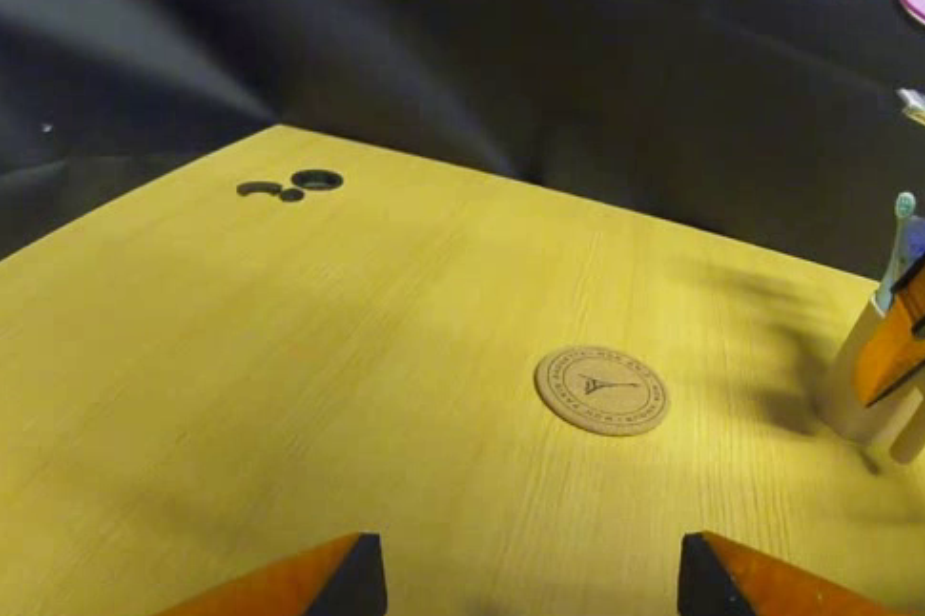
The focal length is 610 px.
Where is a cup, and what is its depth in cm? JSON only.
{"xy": [872, 401], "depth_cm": 33.4}
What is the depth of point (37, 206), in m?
0.54
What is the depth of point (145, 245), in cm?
39.5
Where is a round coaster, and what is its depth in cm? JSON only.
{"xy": [601, 391], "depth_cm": 37.8}
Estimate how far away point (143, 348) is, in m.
0.31
